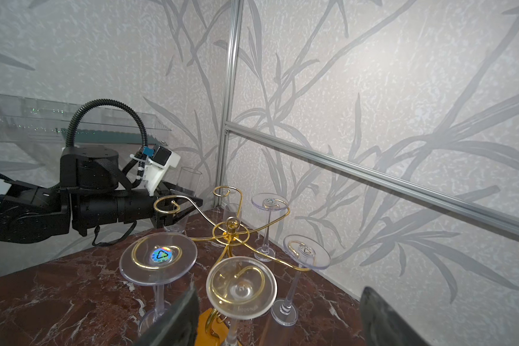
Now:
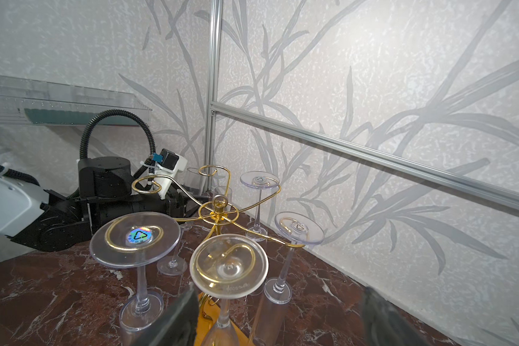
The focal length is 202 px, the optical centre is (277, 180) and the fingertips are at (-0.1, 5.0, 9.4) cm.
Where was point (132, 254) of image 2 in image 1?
[154, 272]
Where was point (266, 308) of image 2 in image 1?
[272, 329]
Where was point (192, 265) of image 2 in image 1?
[208, 286]
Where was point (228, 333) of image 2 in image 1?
out of view
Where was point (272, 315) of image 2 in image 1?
[278, 336]
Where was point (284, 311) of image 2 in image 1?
[290, 333]
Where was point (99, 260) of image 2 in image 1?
[125, 275]
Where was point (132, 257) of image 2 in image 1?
[155, 275]
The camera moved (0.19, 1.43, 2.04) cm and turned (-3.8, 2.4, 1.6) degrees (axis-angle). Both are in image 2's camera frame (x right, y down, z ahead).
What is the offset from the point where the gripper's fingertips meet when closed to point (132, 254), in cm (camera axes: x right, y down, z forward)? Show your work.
Match in image 1: (154, 272)
Lens distortion: small
Corrected for the turn = (154, 272) rotated by (3.8, -2.4, -1.6) degrees = (148, 262)
Shift in x = 148 − 132 = 16 px
Pixels from centre = 148 − 277 = -129 px
Depth = (focal length × move right − pixels from centre × move ahead) ÷ shift = (202 × 0.19 − (-129) × 2.04) ÷ 16 = (38.38 − (-263.16)) ÷ 16 = 301.54 ÷ 16 = 18.8 cm
Right of the camera ≈ -13.5 cm
Down from the camera ≈ 6.5 cm
Offset = (right, down, depth) − fingertips = (-13.5, 6.5, 18.8) − (-0.1, 5.0, 9.4) = (-13.4, 1.5, 9.4) cm
Would closing now pinch that exact spot? no
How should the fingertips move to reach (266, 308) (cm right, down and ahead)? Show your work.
Match in image 1: (272, 329)
Lens distortion: small
Corrected for the turn = (272, 329) rotated by (3.8, -2.4, -1.6) degrees = (268, 310)
Shift in x = 268 − 266 = 2 px, too small to triangulate
Estimated depth ≈ 30.3 cm
Right of the camera ≈ -1.6 cm
Down from the camera ≈ 18.0 cm
Offset = (right, down, depth) − fingertips = (-1.6, 18.0, 30.3) − (-0.1, 5.0, 9.4) = (-1.5, 13.0, 20.9) cm
Would closing now pinch that exact spot? no
